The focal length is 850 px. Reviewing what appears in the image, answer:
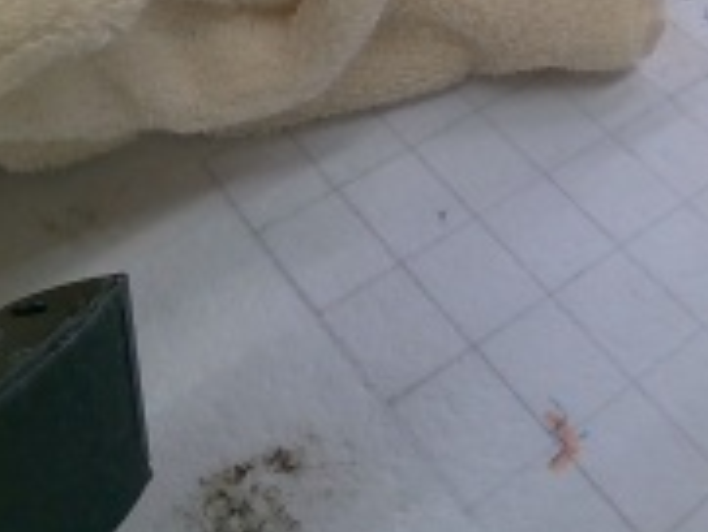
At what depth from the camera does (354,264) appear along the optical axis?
17.3cm

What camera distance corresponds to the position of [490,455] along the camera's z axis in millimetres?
149

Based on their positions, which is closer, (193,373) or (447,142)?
(193,373)

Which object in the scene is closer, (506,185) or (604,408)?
(604,408)

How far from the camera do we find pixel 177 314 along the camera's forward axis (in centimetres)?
16.8

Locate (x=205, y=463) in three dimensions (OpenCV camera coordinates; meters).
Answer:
(-0.025, 0.034, 0.151)

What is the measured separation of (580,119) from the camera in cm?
19.2

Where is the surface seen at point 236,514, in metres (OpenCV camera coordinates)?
(-0.019, 0.042, 0.146)

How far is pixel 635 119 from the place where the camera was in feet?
0.629

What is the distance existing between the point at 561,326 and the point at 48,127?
0.327 ft

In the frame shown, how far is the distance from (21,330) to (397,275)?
0.096m

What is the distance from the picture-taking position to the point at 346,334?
16.4 centimetres

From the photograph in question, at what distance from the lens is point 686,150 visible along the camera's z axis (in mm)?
186

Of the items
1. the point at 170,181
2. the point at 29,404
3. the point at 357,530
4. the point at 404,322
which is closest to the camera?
the point at 29,404

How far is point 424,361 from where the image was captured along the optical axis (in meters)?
0.160

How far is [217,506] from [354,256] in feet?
0.183

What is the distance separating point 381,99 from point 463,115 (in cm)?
1.9

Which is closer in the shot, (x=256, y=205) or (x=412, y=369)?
(x=412, y=369)

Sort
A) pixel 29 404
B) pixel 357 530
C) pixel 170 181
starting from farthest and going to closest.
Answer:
pixel 170 181 → pixel 357 530 → pixel 29 404

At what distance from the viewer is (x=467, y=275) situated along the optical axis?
170mm

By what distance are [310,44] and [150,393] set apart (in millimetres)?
70

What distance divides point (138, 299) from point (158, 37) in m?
0.051

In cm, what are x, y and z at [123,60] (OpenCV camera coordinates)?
(-3.9, -3.5, 14.9)
